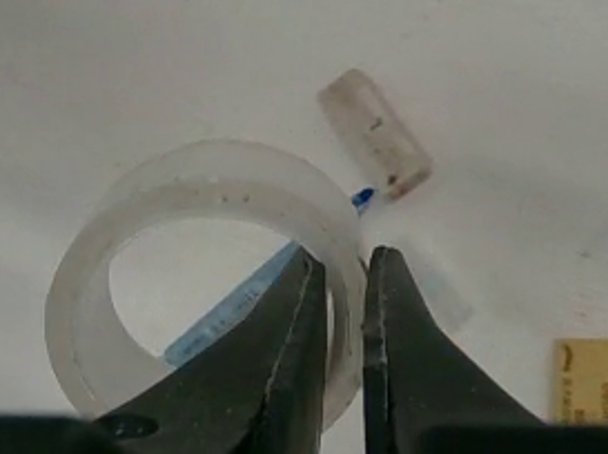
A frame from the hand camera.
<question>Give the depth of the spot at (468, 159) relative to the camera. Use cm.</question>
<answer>32.8 cm</answer>
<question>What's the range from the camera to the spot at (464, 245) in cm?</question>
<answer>31.9 cm</answer>
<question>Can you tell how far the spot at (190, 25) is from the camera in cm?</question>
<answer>39.8 cm</answer>
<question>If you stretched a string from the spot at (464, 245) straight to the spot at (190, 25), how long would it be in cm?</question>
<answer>16.8 cm</answer>
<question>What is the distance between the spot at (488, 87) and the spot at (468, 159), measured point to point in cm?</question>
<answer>3.0 cm</answer>
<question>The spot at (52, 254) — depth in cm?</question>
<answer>39.0 cm</answer>
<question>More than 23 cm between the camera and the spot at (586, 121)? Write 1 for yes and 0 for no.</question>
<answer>1</answer>
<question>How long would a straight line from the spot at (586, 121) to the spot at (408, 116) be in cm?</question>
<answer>7.0 cm</answer>
